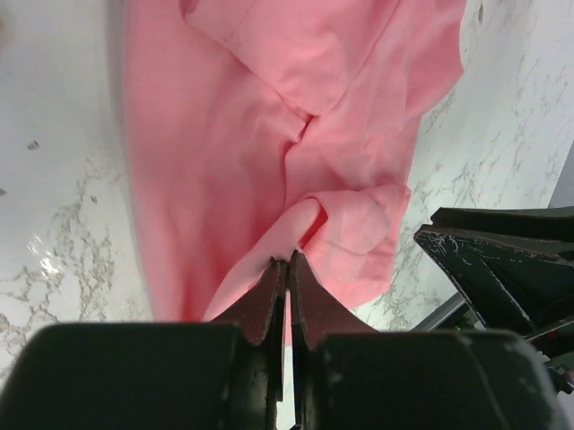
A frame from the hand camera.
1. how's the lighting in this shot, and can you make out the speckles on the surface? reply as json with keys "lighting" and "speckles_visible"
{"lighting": "bright, with some glare on the left", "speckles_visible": true}
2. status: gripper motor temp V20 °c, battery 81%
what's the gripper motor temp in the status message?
V20 °c
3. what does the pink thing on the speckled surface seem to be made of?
soft fabric
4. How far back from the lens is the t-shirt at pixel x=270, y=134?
~7.4 inches
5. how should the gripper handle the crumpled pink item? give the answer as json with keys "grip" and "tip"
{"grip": "pinch a loose edge or fold", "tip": "lift gently and spread it out to remove the creases"}
